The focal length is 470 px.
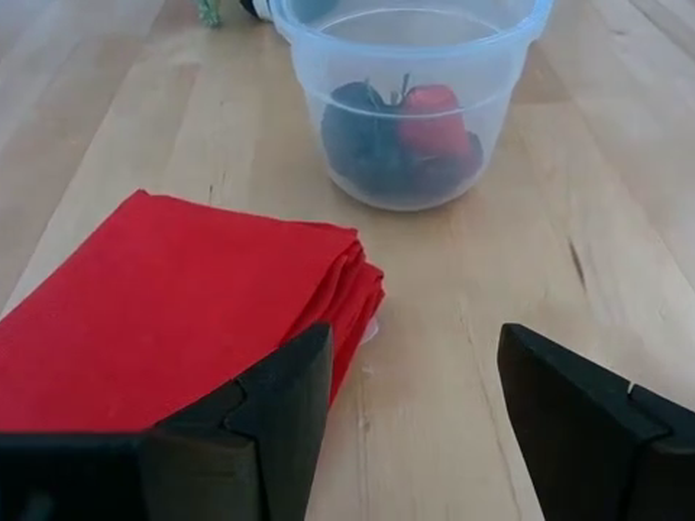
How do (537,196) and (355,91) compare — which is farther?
(537,196)

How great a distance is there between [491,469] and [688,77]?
11.71 inches

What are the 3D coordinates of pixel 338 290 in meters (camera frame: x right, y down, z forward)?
(-0.003, 0.009, 0.144)

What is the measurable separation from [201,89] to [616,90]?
0.263 m

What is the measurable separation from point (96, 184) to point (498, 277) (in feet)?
0.669

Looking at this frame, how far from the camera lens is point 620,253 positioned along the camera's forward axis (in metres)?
0.199

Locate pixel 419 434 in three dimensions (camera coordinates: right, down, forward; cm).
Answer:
(2.4, 5.8, 15.3)

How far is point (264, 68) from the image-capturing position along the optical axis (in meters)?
0.319

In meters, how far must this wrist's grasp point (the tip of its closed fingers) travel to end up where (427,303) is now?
0.081

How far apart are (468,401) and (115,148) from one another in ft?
0.754

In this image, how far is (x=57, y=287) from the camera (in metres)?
0.167

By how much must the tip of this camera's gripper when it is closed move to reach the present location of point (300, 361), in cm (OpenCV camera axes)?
(-2.5, -0.2, -2.4)

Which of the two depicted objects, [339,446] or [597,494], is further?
[339,446]

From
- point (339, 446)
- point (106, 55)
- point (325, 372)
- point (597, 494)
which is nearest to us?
point (597, 494)

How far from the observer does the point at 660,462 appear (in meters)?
0.052

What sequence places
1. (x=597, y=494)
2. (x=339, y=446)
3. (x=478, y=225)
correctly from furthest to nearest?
(x=478, y=225), (x=339, y=446), (x=597, y=494)

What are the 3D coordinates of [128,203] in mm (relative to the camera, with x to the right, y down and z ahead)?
(-86, -22, 190)

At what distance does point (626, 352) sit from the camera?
168 mm

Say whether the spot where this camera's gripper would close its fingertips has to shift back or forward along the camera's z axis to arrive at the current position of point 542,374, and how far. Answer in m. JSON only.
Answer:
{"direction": "back", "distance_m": 0.027}

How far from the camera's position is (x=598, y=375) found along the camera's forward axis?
75mm

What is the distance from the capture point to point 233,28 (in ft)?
1.189

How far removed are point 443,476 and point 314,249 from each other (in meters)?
0.082

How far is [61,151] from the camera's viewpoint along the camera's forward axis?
26.7cm

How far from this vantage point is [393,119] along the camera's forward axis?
0.571 feet

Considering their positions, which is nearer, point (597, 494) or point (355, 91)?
point (597, 494)

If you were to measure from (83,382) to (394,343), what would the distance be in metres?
0.102

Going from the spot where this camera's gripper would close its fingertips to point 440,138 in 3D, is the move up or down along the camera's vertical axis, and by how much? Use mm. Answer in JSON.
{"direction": "up", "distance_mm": 69}
